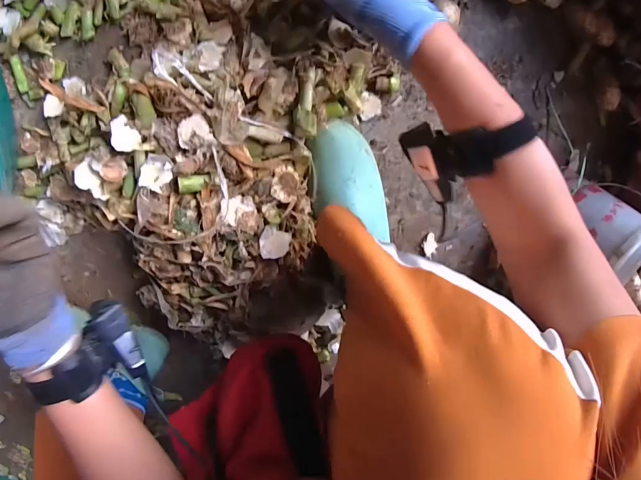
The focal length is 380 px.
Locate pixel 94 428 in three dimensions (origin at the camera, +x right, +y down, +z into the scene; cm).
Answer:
(-17.0, 15.4, 23.5)

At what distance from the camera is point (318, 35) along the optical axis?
37.8cm

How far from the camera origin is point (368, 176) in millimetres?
464

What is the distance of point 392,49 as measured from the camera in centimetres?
27.7

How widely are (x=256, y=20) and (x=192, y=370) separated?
55.9 cm

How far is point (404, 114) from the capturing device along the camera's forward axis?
46.8 centimetres

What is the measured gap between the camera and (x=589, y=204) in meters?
0.466

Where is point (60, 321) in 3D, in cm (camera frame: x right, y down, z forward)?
(-18.8, 6.4, 22.8)

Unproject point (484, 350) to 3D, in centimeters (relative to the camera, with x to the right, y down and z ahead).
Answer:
(7.9, 5.3, 16.5)

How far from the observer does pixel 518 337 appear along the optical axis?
0.169 metres

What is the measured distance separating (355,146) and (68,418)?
41.1cm

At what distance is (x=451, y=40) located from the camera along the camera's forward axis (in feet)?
0.864

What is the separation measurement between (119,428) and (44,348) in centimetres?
8.7

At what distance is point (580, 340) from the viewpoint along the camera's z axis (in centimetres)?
18.1

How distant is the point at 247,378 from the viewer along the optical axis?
1.315 feet
